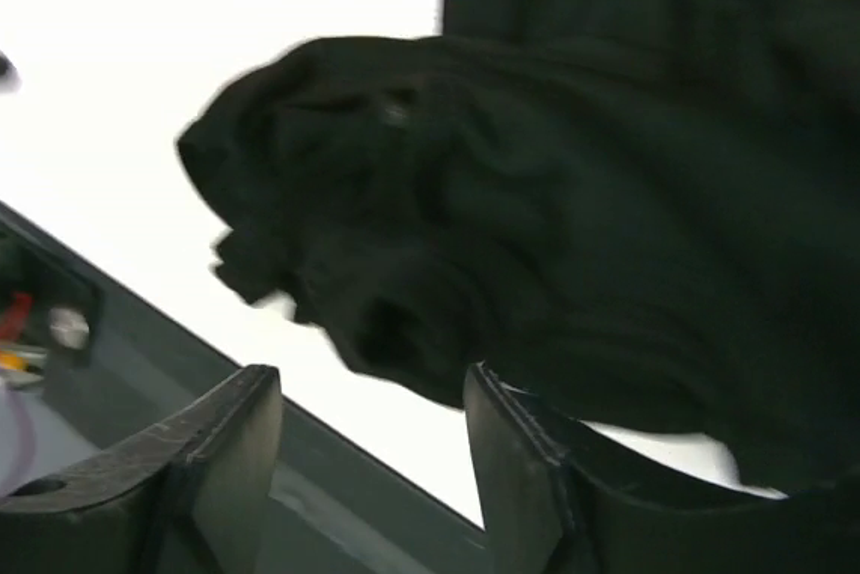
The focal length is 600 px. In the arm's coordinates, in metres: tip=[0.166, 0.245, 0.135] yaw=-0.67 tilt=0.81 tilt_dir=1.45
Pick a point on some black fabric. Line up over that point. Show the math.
Black fabric: pixel (604, 202)
Spot straight below the gripper: (466, 309)
Gap right in the image ~ 0.045 m
Gap up in the image ~ 0.040 m
Image right, in the arm's axes = (cos(yaw), sin(yaw)) = (cos(-0.67), sin(-0.67)) = (0.784, -0.621)
Image up, in the arm's axes = (-sin(yaw), cos(yaw)) = (0.621, 0.784)
Move = gap right * image right + gap up * image up = 0.045 * (0.784, -0.621) + 0.040 * (0.621, 0.784) = (0.060, 0.003) m
Goal = tip + move = (0.166, 0.245) + (0.060, 0.003) = (0.226, 0.248) m
Distance to move = sqrt(0.060**2 + 0.003**2) = 0.060 m
Already lined up (within 0.02 m)? 0.060 >= 0.02, so no
